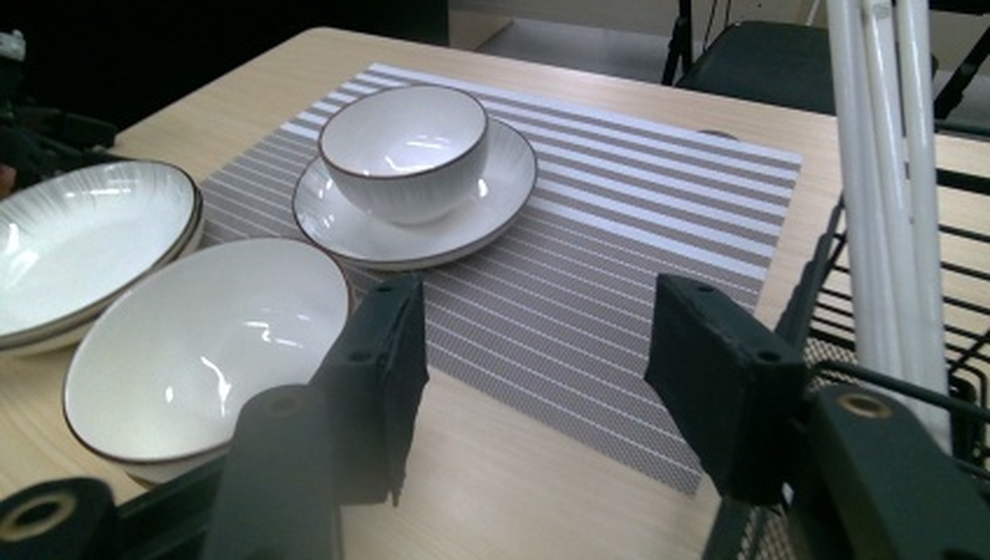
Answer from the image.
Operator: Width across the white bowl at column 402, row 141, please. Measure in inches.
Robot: 4.4 inches
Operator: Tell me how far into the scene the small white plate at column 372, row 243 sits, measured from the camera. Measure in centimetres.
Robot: 36.4 centimetres
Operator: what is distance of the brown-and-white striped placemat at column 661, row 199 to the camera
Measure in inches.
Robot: 15.0 inches
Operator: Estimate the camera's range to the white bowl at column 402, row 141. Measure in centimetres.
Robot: 38.4 centimetres
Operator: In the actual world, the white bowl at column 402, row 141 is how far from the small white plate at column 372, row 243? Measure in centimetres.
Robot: 8.4 centimetres
